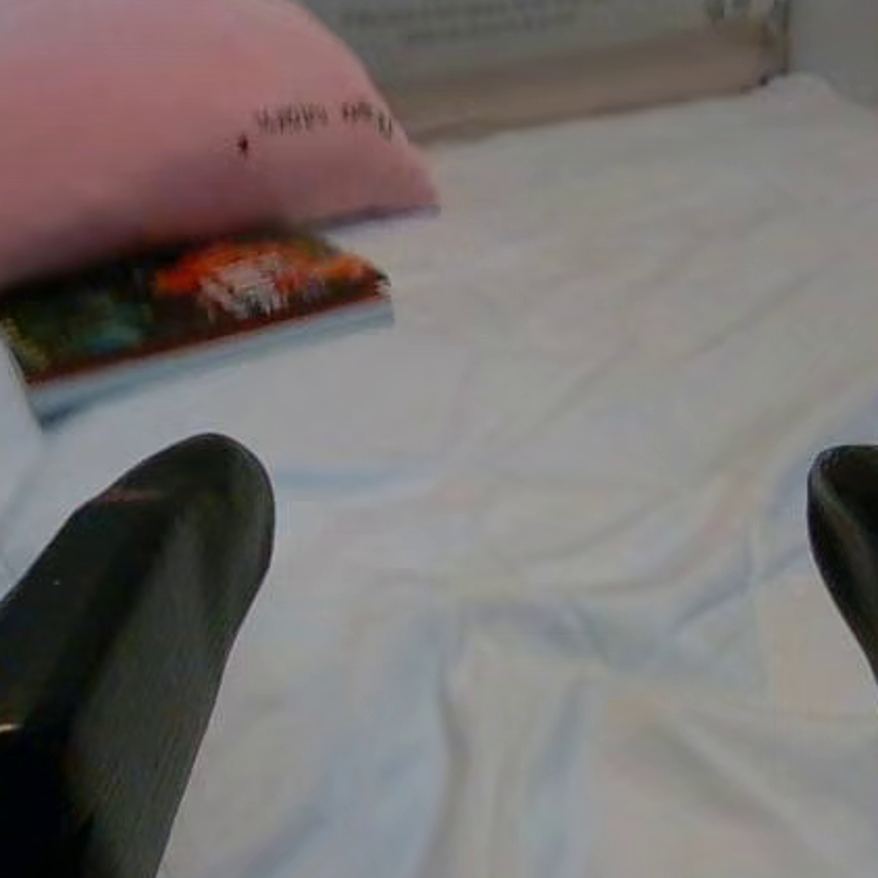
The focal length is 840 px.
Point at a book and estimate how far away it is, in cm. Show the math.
Position in the image: (186, 308)
Endpoints: (13, 358), (363, 258)
Size in the image = sqrt((363 - 13)^2 + (358 - 258)^2) = 364 px
Physical size ≈ 20.4 cm
Distance from the camera = focal length * physical size / size in the image = 840 * 20.4 / 364 = 47.1 cm
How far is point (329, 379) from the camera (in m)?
0.435
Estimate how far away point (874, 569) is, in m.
0.090
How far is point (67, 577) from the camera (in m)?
0.067
